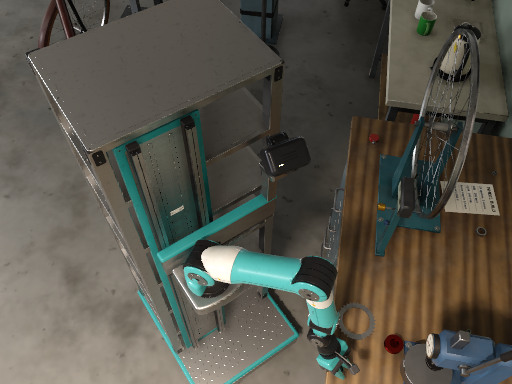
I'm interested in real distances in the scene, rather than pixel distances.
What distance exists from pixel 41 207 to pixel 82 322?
813 mm

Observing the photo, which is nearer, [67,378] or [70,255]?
[67,378]

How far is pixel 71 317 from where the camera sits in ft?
8.30

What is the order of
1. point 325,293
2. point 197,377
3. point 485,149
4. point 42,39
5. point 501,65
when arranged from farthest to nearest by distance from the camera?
point 42,39 → point 501,65 → point 197,377 → point 485,149 → point 325,293

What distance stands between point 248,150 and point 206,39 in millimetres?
503

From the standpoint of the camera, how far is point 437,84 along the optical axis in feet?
7.49

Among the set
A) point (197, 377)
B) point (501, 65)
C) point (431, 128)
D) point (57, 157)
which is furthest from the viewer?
point (57, 157)

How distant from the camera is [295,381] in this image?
235.7cm

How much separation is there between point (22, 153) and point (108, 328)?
1390mm

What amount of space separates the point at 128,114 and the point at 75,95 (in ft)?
0.48

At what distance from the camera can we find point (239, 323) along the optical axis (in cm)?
237.5

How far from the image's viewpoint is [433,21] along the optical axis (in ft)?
7.92

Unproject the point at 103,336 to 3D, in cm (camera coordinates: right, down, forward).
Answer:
(-78.5, 74.4, 247.5)

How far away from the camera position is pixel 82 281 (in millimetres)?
2645

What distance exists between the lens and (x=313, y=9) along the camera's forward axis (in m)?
4.05

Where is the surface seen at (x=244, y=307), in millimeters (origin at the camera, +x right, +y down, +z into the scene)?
(-58, 582, 2422)

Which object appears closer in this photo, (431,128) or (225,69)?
(225,69)

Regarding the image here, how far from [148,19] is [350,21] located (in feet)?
9.93

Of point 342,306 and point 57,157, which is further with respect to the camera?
point 57,157

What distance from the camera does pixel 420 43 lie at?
8.044 ft

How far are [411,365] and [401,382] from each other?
74mm

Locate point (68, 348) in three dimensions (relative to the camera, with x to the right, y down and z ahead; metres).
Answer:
(-0.952, 0.794, 2.439)

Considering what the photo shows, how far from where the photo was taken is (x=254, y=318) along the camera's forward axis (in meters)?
2.39
